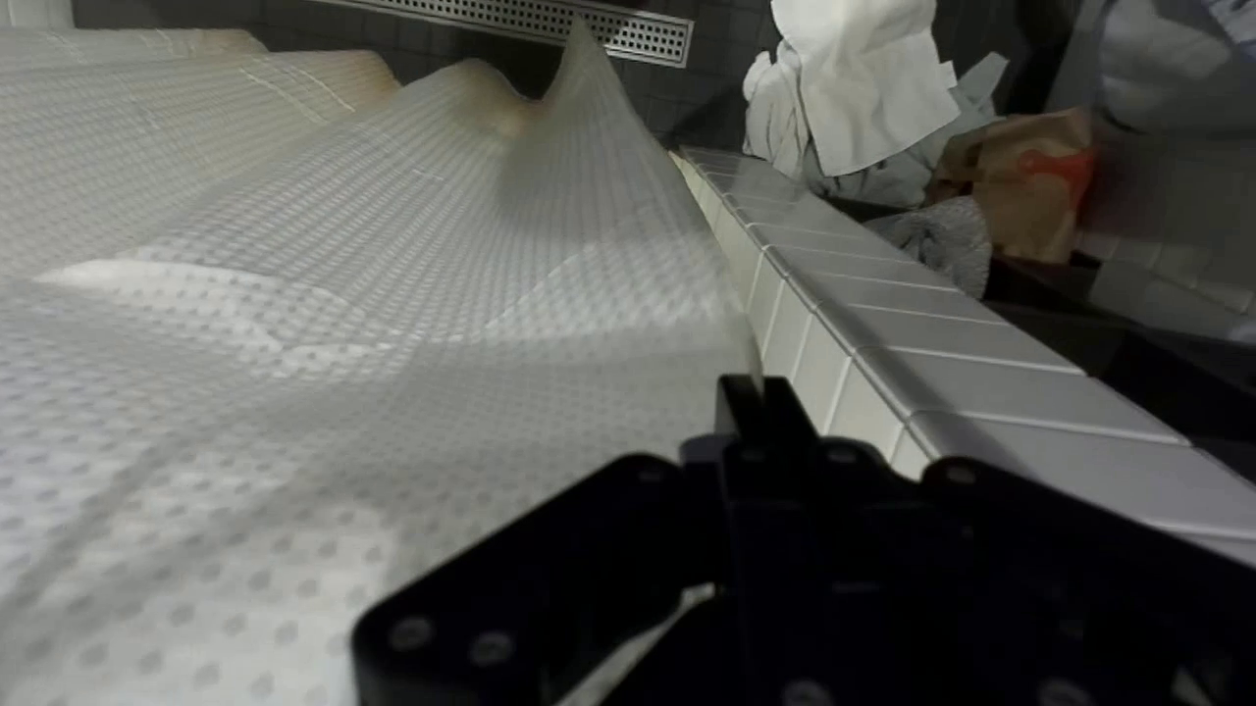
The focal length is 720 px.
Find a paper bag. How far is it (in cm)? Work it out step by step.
Location: (1018, 163)
Edge pixels: (942, 155), (1085, 192)
Apparent span = √((1085 - 942)² + (192 - 155)²) = 148 px
Real span ≈ 22.0 cm
Distance = focal length · real span / apparent span = 720 · 22.0 / 148 = 107.0 cm
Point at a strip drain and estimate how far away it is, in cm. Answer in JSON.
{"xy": [639, 35], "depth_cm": 114.4}
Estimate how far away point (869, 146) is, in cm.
114.2
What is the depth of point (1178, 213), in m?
0.93
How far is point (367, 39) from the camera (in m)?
1.13
